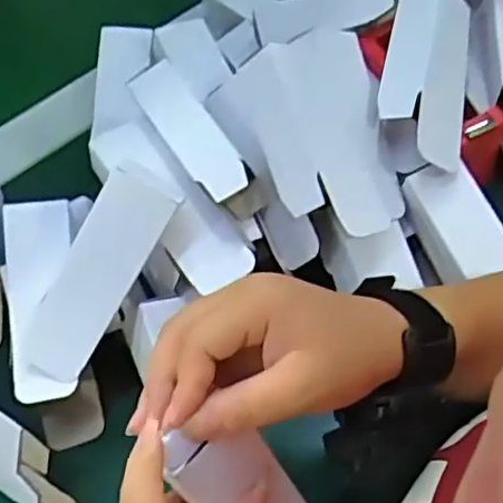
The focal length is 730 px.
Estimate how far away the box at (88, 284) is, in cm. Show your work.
Edge pixels: (153, 174), (26, 404)
Real size ~ 15.9 cm
Size in the image = sqrt((153 - 26)**2 + (404 - 174)**2) = 263 px
Depth = focal length * real size / size in the image = 730 * 15.9 / 263 = 44.1 cm
